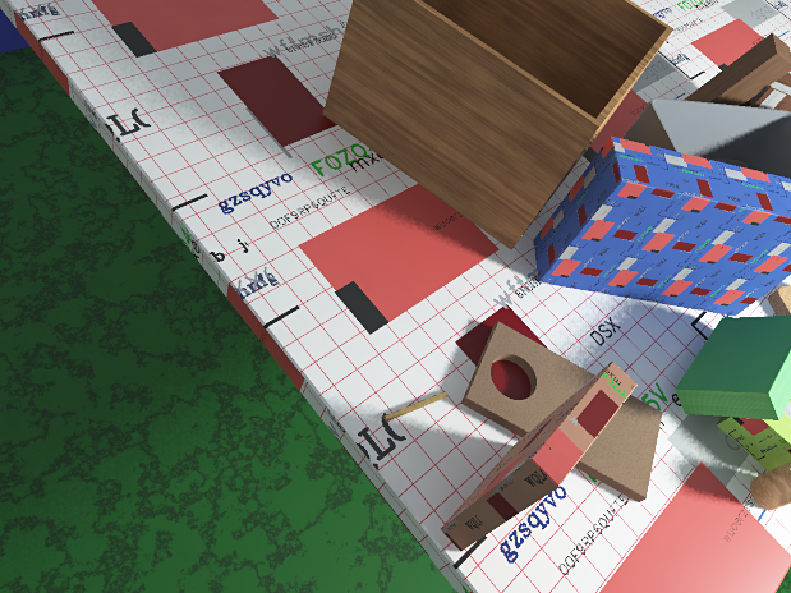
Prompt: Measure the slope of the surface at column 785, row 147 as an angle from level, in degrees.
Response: Approx. 90 degrees

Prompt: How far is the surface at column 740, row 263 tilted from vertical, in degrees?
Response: Approx. 0 degrees

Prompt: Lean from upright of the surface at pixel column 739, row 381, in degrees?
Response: Approx. 33 degrees

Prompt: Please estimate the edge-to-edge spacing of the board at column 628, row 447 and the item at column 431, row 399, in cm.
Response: Approx. 1.4 centimetres

